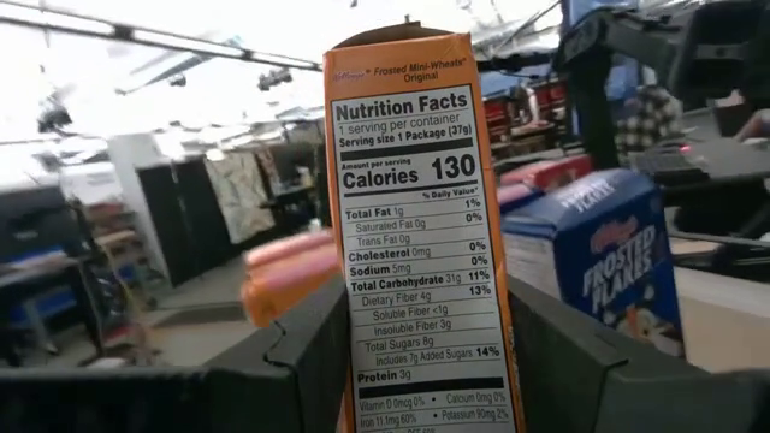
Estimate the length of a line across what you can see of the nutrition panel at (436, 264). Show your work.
True span ≈ 3.5 cm
Endpoints: (345, 275), (495, 257)
Span in the image = √((495 − 345)² + (275 − 257)²) = 151 px
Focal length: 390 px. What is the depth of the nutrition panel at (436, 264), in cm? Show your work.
Depth = focal length × true span / span in the image = 390 × 3.5 / 151 = 9.0 cm
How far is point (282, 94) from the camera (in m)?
4.876
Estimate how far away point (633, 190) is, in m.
0.180
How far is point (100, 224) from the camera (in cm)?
419.3
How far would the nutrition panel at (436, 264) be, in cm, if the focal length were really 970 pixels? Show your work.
Depth = focal length × true span / span in the image = 970 × 3.5 / 151 = 22.5 cm
